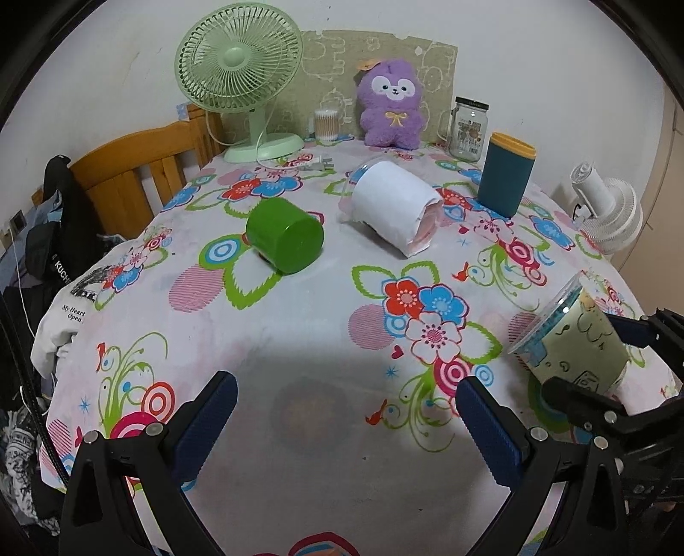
Query: Set the gripper width for the green cup seen at (286, 234): how wide is it (inches)? No need to be exact. Leave out the unit.
Result: 2
Query: For this image, determine the depth of the green cup seen at (286, 234). Give it in inches. No need to be exact. Leave out the unit.
Result: 7
Query: What is the depth value of the purple plush toy (inches)? No need to be exact. Leave out the unit.
Result: 16
